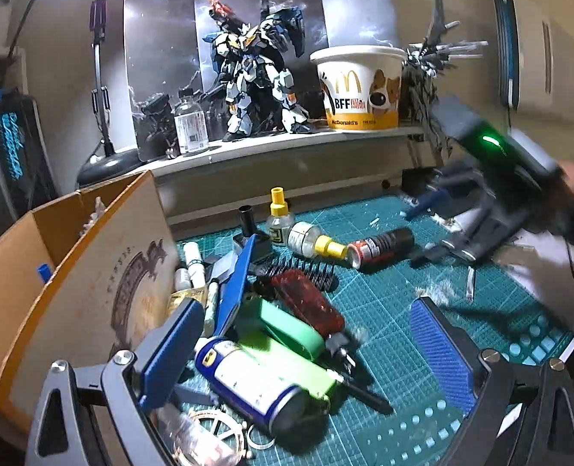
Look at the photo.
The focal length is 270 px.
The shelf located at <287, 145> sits 42 cm from the camera.
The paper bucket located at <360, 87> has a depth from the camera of 36 cm.
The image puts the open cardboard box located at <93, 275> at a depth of 16 cm.
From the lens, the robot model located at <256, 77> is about 40 cm away.
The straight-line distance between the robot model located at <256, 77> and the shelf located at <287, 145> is 14 cm.
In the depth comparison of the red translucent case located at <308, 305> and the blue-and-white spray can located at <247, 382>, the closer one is the blue-and-white spray can.
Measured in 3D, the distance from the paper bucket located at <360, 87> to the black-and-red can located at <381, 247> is 25 cm.
